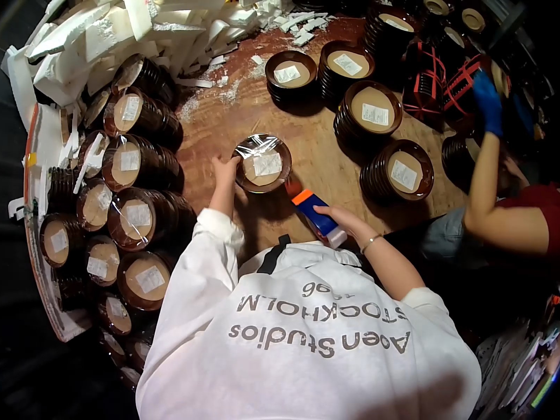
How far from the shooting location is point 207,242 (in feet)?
1.132

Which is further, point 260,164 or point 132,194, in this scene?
point 260,164

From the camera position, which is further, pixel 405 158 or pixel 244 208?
pixel 244 208

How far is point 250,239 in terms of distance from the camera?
62.8 centimetres

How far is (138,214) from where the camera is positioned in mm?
428

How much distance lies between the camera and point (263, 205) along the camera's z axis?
627 millimetres

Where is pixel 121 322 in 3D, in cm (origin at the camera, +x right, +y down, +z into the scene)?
(-48.1, 34.7, 45.5)

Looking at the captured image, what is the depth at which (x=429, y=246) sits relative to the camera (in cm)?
66.0

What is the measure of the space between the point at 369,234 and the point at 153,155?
1.771ft

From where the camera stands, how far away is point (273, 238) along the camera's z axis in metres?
0.621

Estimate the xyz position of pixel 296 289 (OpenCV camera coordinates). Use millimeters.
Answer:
(23, 108, 279)

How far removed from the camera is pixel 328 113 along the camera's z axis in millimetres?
624

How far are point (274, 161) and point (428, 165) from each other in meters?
0.385

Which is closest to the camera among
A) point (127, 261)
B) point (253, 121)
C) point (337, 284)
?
point (337, 284)

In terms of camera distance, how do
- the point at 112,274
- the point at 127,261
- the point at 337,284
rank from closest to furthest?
the point at 337,284
the point at 127,261
the point at 112,274

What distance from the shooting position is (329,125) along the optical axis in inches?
24.60

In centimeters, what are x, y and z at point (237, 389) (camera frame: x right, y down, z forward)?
(-3.6, 16.0, 13.9)

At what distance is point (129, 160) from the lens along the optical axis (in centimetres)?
44.0

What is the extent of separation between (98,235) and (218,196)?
0.374 metres

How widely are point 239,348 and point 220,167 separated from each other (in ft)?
1.205

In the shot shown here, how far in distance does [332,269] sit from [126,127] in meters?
0.603

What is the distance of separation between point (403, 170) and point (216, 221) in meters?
0.432

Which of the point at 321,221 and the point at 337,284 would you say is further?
the point at 321,221
